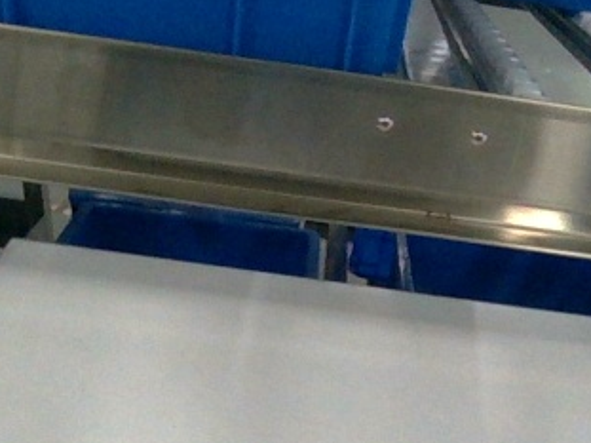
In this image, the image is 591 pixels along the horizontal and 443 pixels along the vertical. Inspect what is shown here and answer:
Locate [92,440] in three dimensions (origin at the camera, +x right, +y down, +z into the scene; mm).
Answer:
(-120, 129, 444)

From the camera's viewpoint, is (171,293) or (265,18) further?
(171,293)

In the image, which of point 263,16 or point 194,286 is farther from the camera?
point 194,286

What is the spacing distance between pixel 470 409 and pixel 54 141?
0.31 m

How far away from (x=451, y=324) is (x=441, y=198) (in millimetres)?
115

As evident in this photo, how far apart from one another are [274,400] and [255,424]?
24 millimetres

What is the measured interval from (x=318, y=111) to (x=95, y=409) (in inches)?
8.83

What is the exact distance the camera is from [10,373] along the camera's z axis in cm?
47.8

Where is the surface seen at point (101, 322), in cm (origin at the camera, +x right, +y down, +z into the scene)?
(-13.2, 6.9, 52.3)

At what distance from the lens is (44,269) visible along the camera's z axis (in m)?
0.56

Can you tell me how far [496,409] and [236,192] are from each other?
221 millimetres

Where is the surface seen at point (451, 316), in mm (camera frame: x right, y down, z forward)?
(115, 71, 565)

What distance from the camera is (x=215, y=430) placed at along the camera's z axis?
1.505ft

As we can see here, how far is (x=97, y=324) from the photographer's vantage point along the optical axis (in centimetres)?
52.1

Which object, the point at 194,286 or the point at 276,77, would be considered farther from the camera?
the point at 194,286

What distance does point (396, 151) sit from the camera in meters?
0.47

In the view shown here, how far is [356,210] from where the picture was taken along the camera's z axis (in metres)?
0.49

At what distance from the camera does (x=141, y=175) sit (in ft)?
1.61

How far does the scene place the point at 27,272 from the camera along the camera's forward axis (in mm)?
555

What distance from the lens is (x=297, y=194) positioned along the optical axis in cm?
49.0

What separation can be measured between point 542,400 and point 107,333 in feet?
0.97
